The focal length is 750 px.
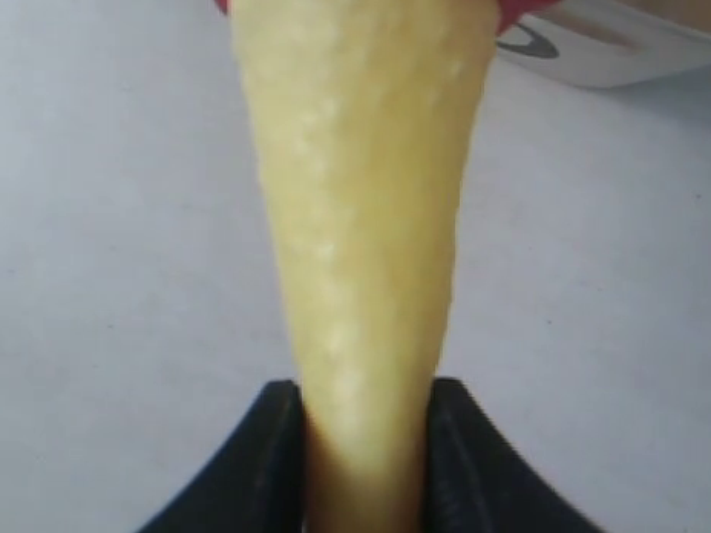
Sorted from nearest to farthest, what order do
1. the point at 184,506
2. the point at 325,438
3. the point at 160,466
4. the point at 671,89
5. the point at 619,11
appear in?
1. the point at 184,506
2. the point at 325,438
3. the point at 619,11
4. the point at 671,89
5. the point at 160,466

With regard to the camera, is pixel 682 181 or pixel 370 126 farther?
pixel 682 181

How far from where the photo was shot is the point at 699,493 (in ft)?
1.05

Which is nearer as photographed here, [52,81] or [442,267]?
[442,267]

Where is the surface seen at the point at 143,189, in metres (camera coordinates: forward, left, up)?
(0.321, 0.090, 0.033)

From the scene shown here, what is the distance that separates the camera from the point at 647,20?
16.8 centimetres

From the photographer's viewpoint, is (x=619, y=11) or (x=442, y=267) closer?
(x=442, y=267)

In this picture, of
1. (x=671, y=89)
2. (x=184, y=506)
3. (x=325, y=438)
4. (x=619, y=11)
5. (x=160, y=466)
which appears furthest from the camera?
(x=160, y=466)

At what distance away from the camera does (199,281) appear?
0.32 meters

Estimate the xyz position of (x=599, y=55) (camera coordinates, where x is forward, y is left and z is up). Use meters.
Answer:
(0.231, -0.075, 0.065)

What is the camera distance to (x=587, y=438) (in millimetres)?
321

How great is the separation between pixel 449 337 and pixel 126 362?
0.457 ft

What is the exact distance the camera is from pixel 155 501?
33.5 centimetres

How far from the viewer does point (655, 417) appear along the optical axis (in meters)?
0.32

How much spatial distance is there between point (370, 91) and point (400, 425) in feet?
0.14

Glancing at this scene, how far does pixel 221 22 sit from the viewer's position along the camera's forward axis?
1.021 feet

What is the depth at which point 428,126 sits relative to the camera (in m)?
0.10

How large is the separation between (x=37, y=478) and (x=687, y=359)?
282mm

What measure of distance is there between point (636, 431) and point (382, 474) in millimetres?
262

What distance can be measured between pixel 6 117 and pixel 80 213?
0.05m

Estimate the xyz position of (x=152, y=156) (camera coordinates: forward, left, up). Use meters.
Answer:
(0.319, 0.086, 0.046)

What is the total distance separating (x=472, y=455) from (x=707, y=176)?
0.864ft

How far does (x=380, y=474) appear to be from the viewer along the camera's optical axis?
0.09 m
